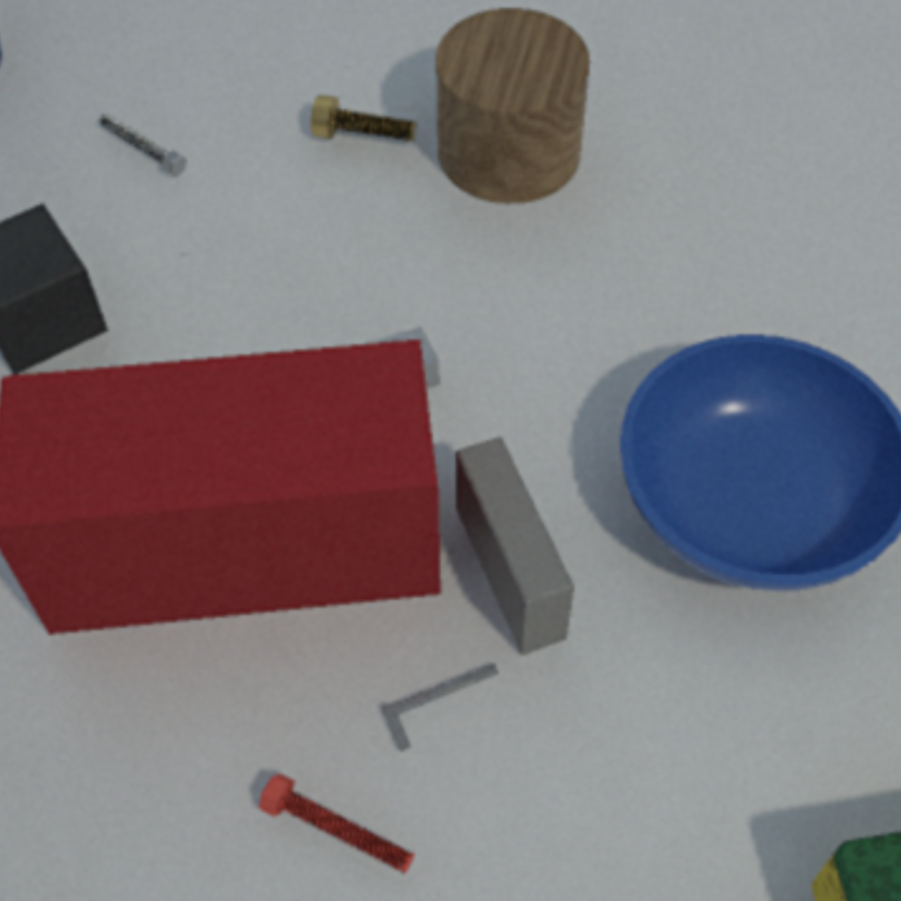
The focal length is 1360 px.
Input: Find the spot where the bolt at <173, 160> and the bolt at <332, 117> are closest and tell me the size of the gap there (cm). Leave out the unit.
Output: 4.5
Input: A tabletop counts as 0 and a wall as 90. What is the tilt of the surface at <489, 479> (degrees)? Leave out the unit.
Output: 1
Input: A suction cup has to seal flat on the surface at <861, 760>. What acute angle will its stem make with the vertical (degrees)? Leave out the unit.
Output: 0
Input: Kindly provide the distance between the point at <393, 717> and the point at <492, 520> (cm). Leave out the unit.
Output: 5.9
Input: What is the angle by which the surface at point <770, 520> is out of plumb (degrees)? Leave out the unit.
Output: 90
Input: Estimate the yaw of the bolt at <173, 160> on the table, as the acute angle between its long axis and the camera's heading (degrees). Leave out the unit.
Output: 51
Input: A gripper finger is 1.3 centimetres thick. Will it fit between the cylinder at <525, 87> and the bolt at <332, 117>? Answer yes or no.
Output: no
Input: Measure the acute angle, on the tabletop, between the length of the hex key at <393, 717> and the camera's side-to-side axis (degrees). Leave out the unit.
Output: 23
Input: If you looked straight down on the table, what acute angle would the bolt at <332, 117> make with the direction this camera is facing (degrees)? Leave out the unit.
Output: 76
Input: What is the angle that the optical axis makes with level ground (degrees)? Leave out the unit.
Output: 57
